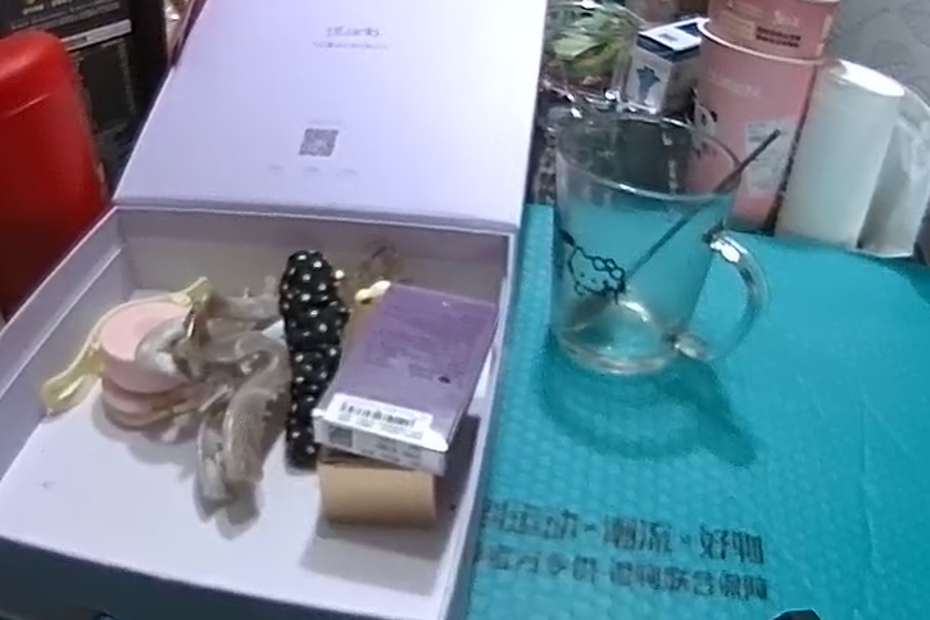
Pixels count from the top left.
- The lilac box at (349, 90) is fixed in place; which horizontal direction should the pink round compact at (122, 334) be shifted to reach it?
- Right
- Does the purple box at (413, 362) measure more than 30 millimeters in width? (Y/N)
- Y
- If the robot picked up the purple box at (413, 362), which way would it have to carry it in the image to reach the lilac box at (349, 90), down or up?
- Up
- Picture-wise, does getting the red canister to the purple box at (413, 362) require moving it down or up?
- Down
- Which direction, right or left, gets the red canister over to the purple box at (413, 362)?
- Right
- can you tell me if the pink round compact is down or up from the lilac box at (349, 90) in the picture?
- Down
